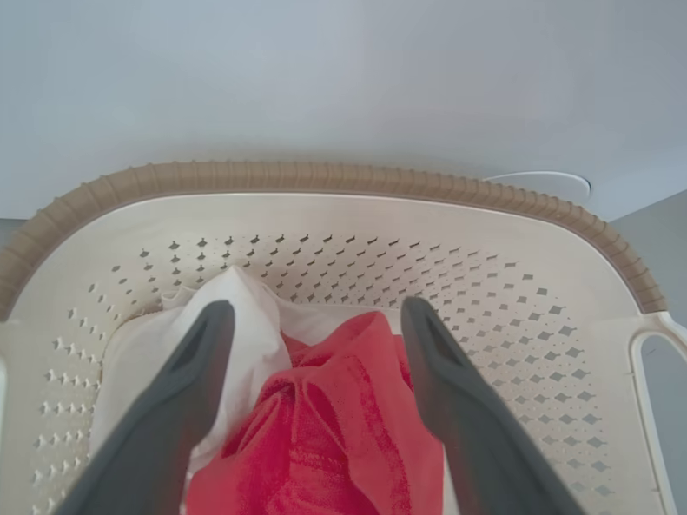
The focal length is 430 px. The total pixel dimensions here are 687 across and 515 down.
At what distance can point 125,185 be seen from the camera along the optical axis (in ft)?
0.521

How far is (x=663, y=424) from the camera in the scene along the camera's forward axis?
43.5 centimetres

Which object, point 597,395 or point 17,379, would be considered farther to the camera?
point 597,395

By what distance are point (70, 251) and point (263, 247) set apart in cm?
8.6

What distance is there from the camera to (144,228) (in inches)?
7.08

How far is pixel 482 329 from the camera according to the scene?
0.901 feet

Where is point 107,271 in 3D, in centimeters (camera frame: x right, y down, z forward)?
(-10.9, 0.7, 18.8)

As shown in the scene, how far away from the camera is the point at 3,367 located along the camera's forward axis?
0.144 meters

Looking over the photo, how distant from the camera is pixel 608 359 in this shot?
224 mm

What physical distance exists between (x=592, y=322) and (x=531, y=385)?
0.053 m

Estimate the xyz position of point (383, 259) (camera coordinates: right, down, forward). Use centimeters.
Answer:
(2.2, 0.2, 24.2)

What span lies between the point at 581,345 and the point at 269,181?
7.35 inches

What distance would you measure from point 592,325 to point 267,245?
17.5 cm

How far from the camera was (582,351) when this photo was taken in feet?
0.768

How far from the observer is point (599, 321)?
0.226 meters

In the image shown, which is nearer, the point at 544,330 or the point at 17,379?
the point at 17,379

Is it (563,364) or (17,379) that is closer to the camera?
(17,379)
